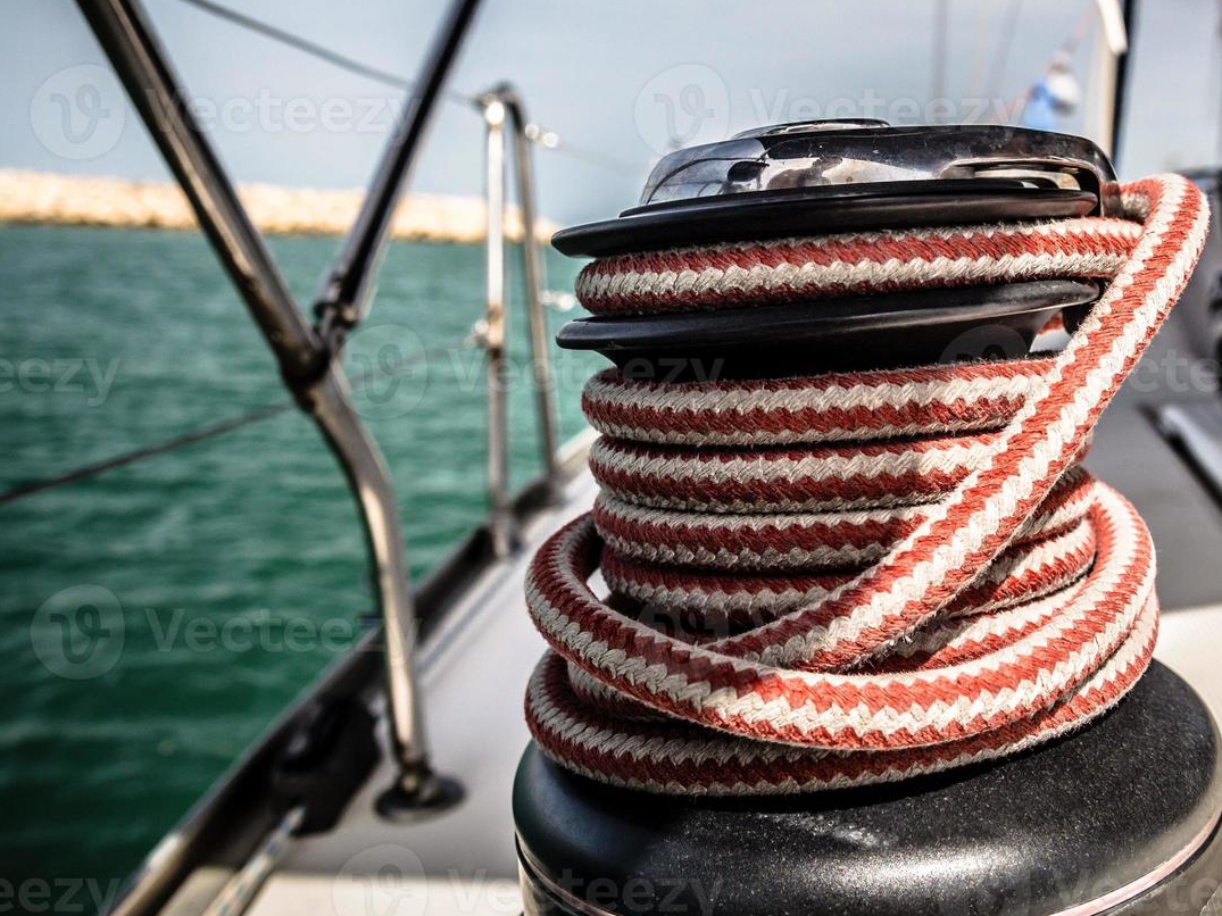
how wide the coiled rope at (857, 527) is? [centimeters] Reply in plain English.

From the image, the width of the coiled rope at (857, 527) is estimated at 11.7 centimeters.

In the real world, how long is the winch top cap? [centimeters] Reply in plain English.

A ruler laid along the winch top cap would read about 8.6 centimeters.

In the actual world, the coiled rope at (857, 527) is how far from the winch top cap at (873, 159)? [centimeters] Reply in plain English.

Measured in 3D, the distance from the coiled rope at (857, 527) to the winch top cap at (873, 159) is 7.0 centimeters.

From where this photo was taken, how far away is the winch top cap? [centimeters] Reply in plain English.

In camera coordinates, the winch top cap has a depth of 22.7 centimeters.

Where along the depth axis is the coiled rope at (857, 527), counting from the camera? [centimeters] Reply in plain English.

The z-distance from the camera to the coiled rope at (857, 527) is 23.3 centimeters.

